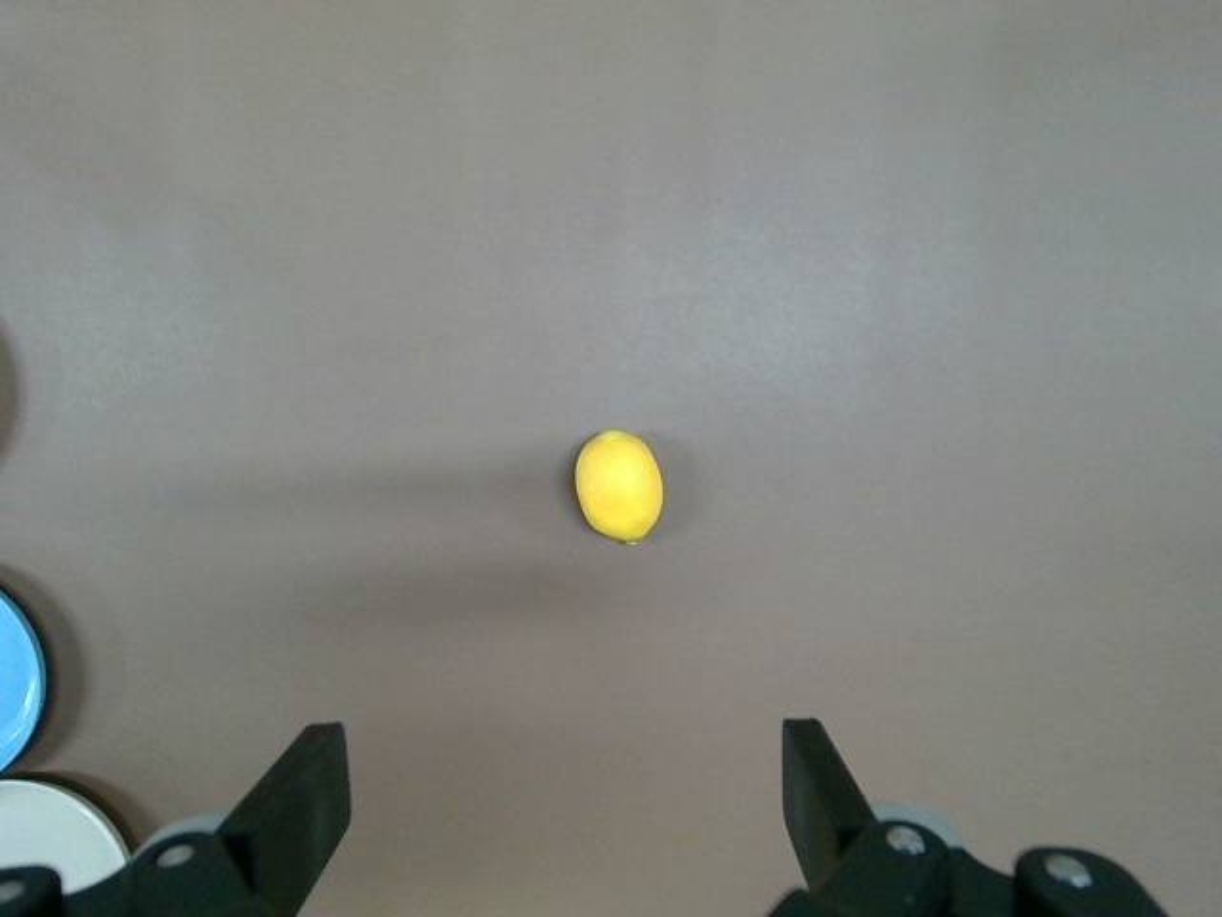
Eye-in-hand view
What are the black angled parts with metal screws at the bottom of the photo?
They are the fingers of the gripper.
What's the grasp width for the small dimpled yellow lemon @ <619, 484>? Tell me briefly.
Somewhere near 6.6 centimetres.
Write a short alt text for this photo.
Lemon on a plain surface before a gripper
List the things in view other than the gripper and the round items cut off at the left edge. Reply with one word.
Lemon
